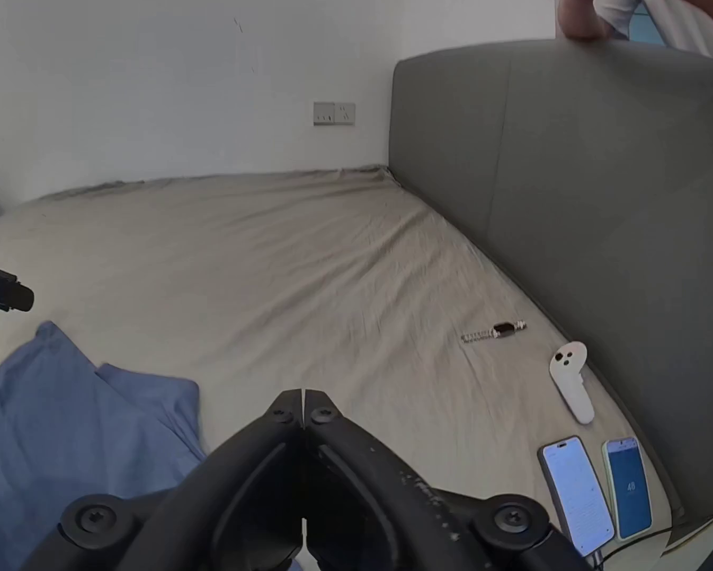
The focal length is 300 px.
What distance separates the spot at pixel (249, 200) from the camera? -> 893 mm
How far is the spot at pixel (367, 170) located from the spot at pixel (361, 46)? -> 545 mm
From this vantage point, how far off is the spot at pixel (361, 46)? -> 973 mm
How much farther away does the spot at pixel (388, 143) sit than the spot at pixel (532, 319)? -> 725 mm
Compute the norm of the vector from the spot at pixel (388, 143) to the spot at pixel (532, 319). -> 1016 mm
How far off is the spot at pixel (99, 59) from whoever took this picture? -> 679 mm
